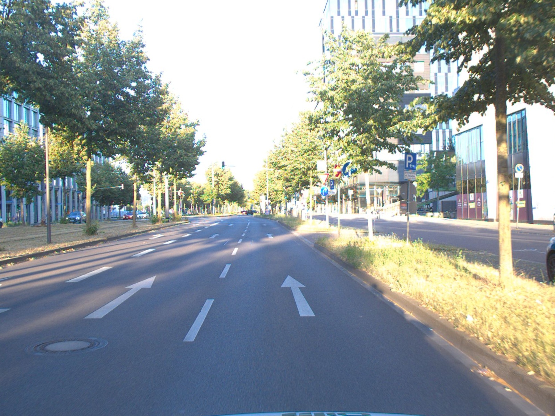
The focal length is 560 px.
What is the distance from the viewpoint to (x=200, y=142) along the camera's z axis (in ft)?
160

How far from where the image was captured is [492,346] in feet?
18.4

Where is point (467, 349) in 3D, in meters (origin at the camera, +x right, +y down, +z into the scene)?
(2.05, 1.46, 5.99)

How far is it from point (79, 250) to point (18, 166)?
95.9 ft

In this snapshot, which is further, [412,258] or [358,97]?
[358,97]

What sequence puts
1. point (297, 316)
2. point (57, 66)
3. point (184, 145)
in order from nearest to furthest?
1. point (297, 316)
2. point (57, 66)
3. point (184, 145)

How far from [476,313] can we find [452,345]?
0.86 meters

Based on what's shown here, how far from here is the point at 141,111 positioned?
89.2ft

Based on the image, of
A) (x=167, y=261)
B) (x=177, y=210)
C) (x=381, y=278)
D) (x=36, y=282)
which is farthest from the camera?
(x=177, y=210)

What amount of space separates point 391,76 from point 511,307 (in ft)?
42.9

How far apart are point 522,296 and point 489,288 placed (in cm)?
68

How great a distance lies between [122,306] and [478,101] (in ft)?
23.2

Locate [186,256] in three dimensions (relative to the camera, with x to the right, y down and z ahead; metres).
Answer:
(-2.89, 1.46, 17.93)

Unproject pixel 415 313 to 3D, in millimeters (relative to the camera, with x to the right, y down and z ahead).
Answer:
(2006, 1460, 8067)

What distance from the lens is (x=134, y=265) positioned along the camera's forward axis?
49.9 ft

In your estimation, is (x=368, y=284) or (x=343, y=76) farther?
(x=343, y=76)

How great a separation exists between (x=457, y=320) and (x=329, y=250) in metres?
11.2

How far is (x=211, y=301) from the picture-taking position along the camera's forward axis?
922 centimetres

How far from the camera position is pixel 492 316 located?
21.0 ft

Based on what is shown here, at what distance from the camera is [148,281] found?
1181cm

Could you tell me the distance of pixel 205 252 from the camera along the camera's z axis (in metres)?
19.5

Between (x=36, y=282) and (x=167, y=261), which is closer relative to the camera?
(x=36, y=282)

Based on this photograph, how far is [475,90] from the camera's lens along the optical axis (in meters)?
9.61
